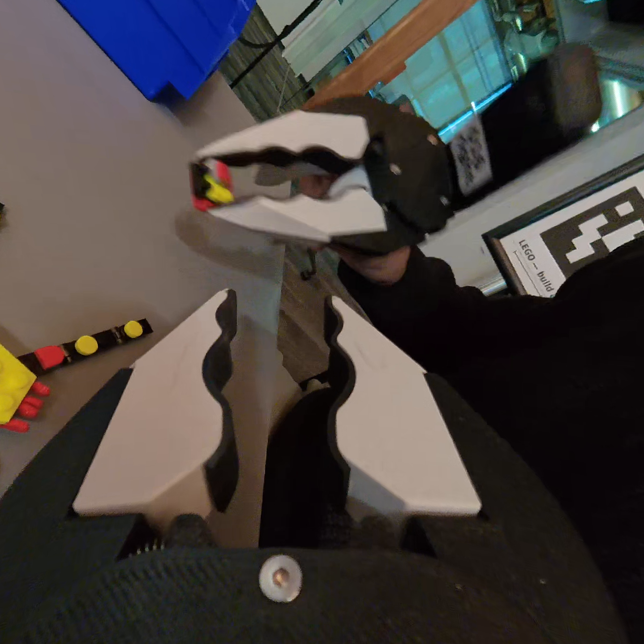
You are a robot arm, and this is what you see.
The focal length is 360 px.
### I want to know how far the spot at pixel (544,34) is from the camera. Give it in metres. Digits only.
4.40

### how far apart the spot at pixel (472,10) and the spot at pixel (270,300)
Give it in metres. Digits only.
6.61

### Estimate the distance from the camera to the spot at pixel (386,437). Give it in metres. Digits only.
0.08

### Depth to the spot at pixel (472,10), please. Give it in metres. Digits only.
5.13

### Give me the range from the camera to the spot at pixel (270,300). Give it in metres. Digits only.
0.31

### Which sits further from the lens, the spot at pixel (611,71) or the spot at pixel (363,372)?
spot at pixel (611,71)

